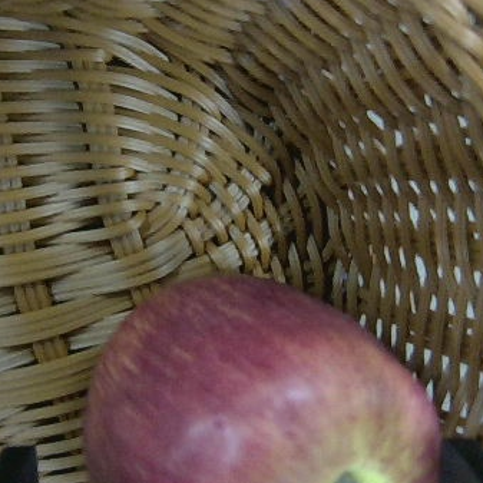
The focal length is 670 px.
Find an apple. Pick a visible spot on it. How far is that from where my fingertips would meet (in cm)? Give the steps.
Where the fingertips would meet: at (233, 457), depth ≈ 16.0 cm
Apple: at (257, 432), depth ≈ 14.4 cm
Forward = object depth − fingertip depth = 14.4 − 16.0 = -1.6 cm
Right of the fingertips ≈ 0.4 cm
Down from the fingertips ≈ -1.1 cm
Total distance = √(forward² + right² + down²) = √((-1.6)² + 0.4² + (-1.1)²) = 2.0 cm
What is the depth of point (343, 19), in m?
0.149
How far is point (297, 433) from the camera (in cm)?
14.4
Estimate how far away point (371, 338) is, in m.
0.165
